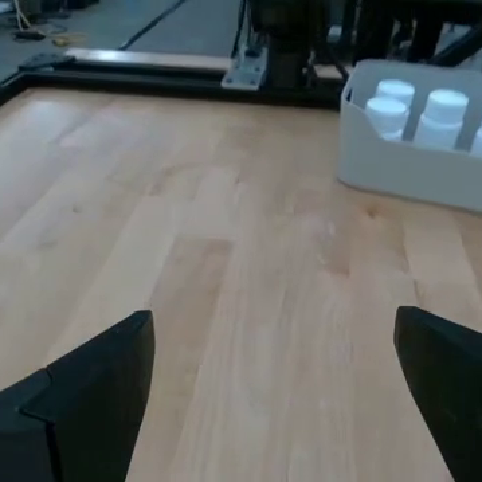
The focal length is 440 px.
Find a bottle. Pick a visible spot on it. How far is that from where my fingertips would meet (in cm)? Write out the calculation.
Where the fingertips would meet: pixel (272, 322), depth ≈ 11.0 cm
Bottle: pixel (441, 120), depth ≈ 40.4 cm
Forward = object depth − fingertip depth = 40.4 − 11.0 = 29.4 cm
Right of the fingertips ≈ 18.5 cm
Down from the fingertips ≈ -13.7 cm
Total distance = √(forward² + right² + down²) = √(29.4² + 18.5² + (-13.7)²) = 37.3 cm
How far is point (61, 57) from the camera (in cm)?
64.7
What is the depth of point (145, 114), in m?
0.541
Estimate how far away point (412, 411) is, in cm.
24.4
